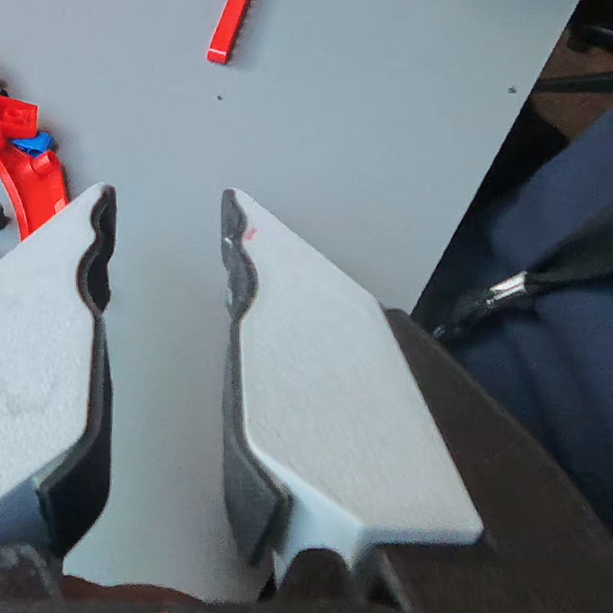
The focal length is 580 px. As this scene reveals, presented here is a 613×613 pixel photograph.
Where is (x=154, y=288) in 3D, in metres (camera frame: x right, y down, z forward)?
(-0.051, -0.007, 0.184)

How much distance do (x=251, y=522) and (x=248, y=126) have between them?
18.2 centimetres

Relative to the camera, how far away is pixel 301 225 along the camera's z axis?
0.704 ft

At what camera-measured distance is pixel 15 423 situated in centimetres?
7.0

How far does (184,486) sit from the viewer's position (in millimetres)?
160

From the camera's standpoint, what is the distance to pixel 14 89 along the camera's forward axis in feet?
0.663

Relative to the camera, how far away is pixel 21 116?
18.4 cm

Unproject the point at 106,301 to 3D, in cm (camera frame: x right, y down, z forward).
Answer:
(-4.2, -0.1, 11.3)

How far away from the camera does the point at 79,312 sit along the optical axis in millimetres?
88

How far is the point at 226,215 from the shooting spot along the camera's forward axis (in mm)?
126

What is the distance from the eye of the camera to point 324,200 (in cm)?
22.3

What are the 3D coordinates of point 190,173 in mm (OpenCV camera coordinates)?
(-45, -50, 209)

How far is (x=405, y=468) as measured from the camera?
77 mm
